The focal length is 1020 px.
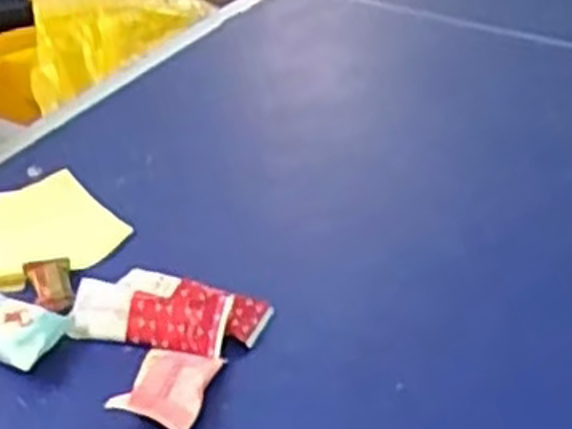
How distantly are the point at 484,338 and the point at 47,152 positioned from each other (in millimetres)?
338

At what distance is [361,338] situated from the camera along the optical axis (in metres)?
0.567

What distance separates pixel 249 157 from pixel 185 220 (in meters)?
0.083

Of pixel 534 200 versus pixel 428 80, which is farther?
pixel 428 80

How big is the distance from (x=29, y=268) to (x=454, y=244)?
26.2 centimetres

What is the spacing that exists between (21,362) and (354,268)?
20.4 centimetres

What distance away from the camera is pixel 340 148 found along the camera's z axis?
2.438 ft

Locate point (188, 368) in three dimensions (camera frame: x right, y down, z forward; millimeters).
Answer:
(-52, 82, 532)

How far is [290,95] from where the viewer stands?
81.7 cm

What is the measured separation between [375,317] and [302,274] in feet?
0.189

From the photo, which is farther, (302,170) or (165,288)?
(302,170)

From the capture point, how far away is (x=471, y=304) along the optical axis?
0.587 meters

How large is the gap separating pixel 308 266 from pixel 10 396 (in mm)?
194

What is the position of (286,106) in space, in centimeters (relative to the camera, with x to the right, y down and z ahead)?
(0.0, -8.4, 80.1)

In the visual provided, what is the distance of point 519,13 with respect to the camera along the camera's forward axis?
41.01 inches

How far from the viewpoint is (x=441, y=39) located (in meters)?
0.871

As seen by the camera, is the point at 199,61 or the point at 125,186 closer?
the point at 125,186

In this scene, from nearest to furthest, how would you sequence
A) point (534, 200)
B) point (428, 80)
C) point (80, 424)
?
1. point (80, 424)
2. point (534, 200)
3. point (428, 80)

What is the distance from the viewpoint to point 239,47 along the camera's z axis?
2.849 ft

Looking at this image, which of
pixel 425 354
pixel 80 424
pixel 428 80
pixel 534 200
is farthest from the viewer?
pixel 428 80

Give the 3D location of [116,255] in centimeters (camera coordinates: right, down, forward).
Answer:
(-10.5, 2.5, 62.2)

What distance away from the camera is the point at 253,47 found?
0.877 m

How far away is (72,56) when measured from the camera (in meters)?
0.975
